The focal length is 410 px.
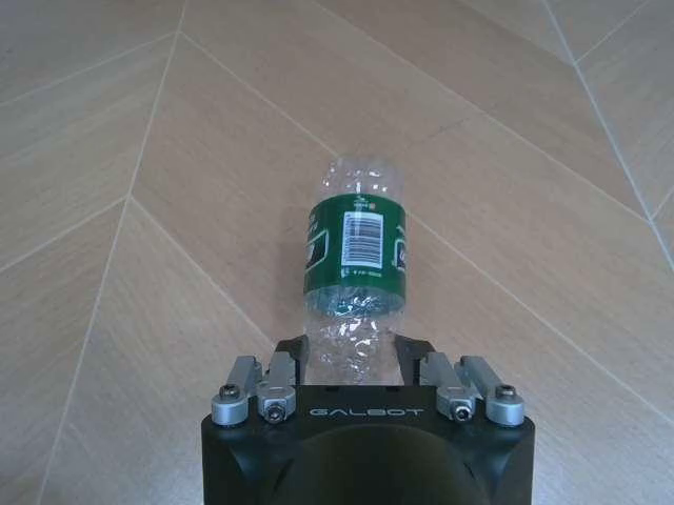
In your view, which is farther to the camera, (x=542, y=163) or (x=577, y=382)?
(x=542, y=163)

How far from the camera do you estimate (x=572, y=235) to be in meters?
0.318

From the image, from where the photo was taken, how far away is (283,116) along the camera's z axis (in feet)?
1.203

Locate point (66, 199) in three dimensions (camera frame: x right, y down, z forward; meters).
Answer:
(-0.204, -0.044, 0.316)

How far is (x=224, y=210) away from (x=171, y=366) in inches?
4.75

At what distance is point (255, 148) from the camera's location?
0.347 meters

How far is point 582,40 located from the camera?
1.421ft

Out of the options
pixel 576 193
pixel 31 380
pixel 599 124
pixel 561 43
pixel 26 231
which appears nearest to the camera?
pixel 31 380

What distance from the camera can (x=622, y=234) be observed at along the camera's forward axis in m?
0.321

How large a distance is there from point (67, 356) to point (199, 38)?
12.71 inches

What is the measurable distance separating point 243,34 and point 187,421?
366mm

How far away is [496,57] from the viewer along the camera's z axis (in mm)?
415

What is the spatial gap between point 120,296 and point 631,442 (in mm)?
338

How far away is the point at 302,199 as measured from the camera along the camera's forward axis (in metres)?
0.323

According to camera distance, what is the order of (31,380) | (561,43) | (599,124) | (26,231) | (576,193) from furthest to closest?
1. (561,43)
2. (599,124)
3. (576,193)
4. (26,231)
5. (31,380)

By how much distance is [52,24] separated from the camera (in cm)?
41.0

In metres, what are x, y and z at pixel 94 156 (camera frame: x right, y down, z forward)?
(-0.196, -0.083, 0.338)

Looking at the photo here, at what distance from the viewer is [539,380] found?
265 millimetres

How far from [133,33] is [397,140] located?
0.289m

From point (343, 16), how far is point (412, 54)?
8.8 centimetres

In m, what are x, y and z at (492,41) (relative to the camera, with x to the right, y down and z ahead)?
(0.167, -0.224, 0.426)

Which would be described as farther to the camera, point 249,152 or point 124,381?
point 249,152

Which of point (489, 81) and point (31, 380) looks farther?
point (489, 81)
